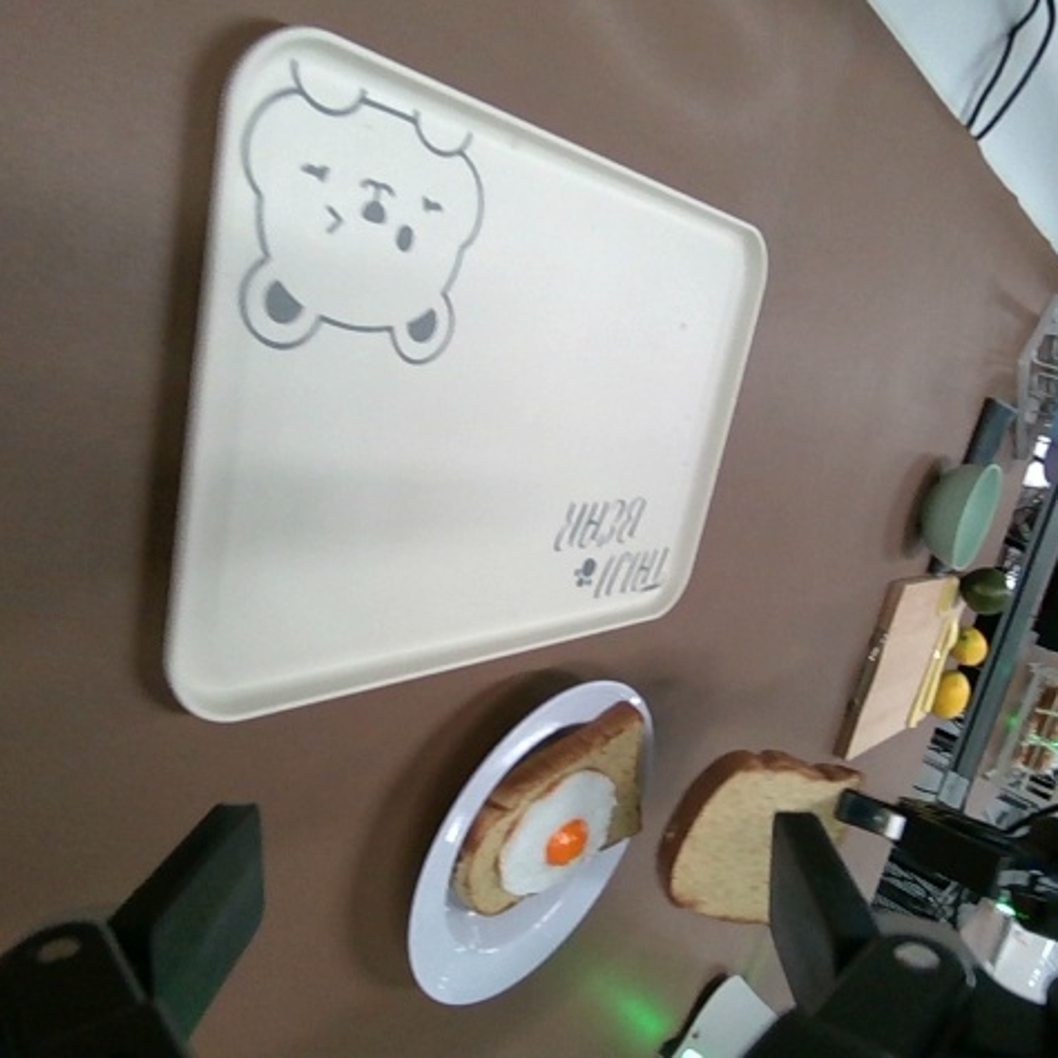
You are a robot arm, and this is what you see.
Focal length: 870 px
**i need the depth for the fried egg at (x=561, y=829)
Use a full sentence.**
The distance from the camera to the fried egg at (x=561, y=829) is 20.9 inches.

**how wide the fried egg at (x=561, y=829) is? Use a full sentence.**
The fried egg at (x=561, y=829) measures 3.6 inches across.

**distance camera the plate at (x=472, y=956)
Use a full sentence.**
From the look of it, the plate at (x=472, y=956) is 21.0 inches from the camera.

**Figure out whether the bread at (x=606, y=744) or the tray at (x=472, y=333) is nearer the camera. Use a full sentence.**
Of the tray at (x=472, y=333) and the bread at (x=606, y=744), the shallower in depth is the tray.

